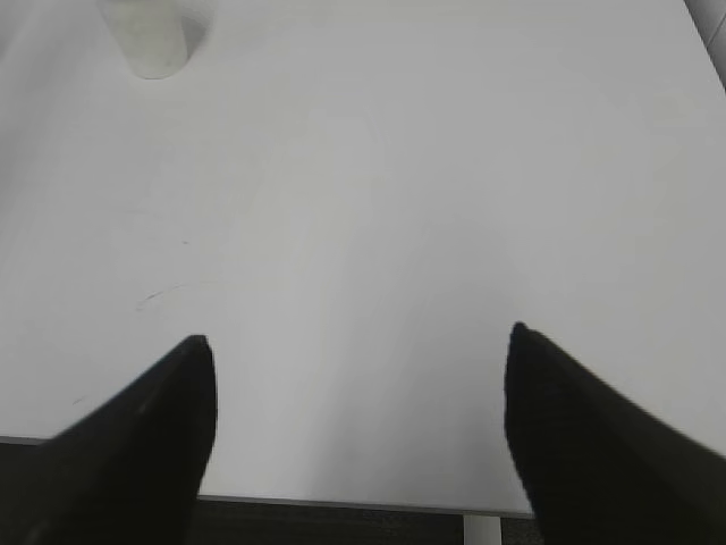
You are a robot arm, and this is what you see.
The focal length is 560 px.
(1) Does the cup appear on the left or right relative to the tool tip?
Solution: left
(2) Robot, how far forward along the tool axis is the cup from your fingertips? (Unit: m) Just the number.
Solution: 0.392
(3) In the end effector frame, what up/down move lines me up with the cup? (Unit: m) Just the number. Use signs: + is up.
Solution: 0.042
